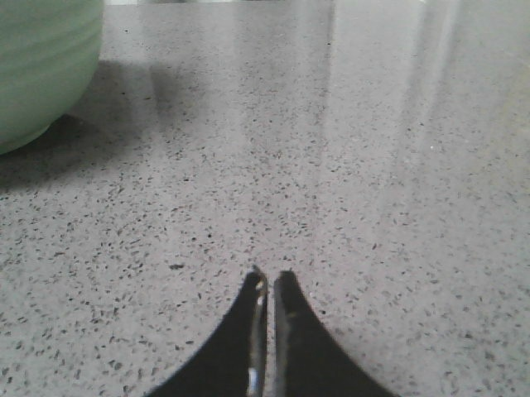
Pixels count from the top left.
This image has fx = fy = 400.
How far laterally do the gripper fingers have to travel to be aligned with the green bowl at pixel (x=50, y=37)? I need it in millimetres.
My estimate is 105mm left.

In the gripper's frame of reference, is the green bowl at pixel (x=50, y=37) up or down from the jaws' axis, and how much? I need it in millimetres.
Go 70mm up.

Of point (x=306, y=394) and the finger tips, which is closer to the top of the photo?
The finger tips are nearer the top of the photo than point (x=306, y=394).

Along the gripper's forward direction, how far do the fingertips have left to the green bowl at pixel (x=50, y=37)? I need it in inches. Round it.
5in or so.

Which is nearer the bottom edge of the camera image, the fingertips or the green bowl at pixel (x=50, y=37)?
The fingertips are closer to the bottom edge than the green bowl at pixel (x=50, y=37).

